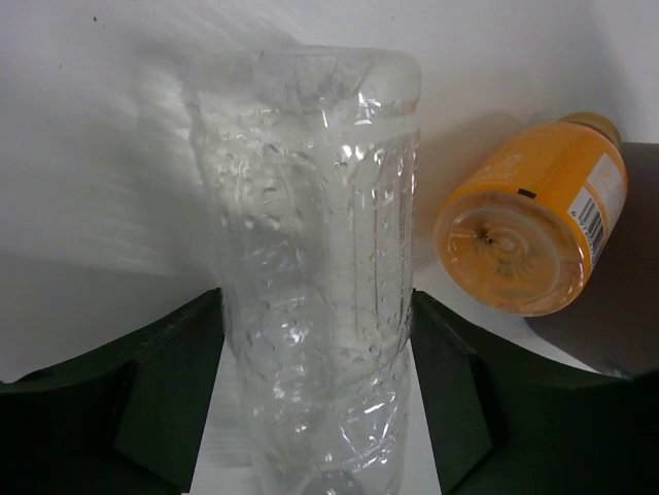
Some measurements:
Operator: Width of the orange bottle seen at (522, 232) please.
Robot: 5.9cm
